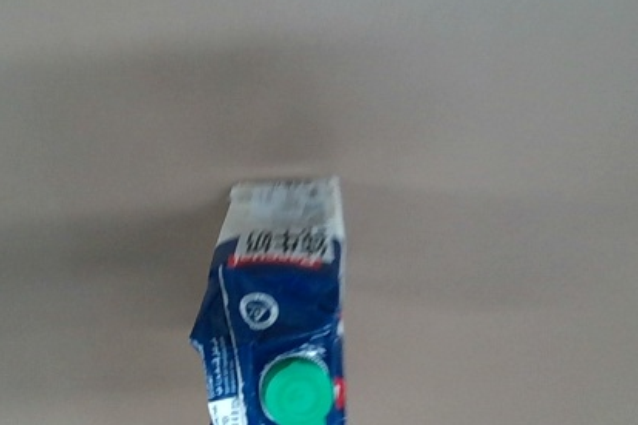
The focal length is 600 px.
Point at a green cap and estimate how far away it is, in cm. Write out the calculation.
Pixel: (298, 388)
Edges: (263, 409), (332, 386)
Size in the image = √((332 - 263)² + (409 - 386)²) = 73 px
Actual size ≈ 3.2 cm
Depth = focal length · actual size / size in the image = 600 · 3.2 / 73 = 26.3 cm
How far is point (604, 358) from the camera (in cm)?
48.4
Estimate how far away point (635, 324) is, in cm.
47.0
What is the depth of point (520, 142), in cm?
41.0
